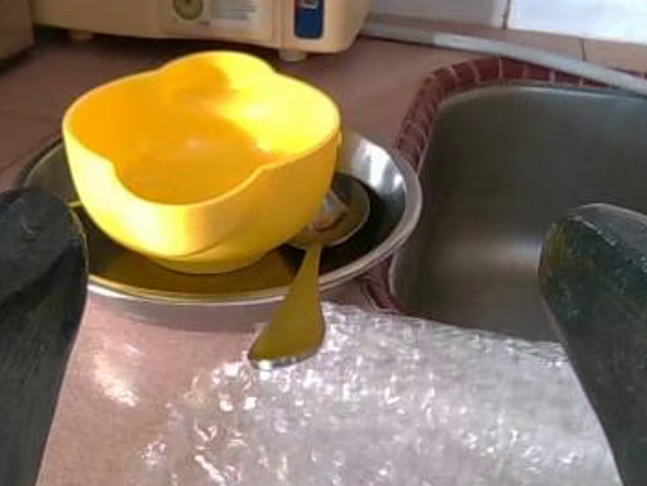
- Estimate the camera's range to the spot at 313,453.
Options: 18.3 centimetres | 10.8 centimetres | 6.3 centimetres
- 18.3 centimetres
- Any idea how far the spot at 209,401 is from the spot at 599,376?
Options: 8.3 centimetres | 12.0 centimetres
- 12.0 centimetres
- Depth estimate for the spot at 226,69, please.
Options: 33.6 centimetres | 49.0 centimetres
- 33.6 centimetres
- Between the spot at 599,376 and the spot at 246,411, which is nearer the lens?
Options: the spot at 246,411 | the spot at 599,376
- the spot at 599,376
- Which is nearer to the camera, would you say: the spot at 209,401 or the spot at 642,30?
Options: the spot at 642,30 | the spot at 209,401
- the spot at 209,401
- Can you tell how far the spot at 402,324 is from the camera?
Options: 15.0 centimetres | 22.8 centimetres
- 22.8 centimetres
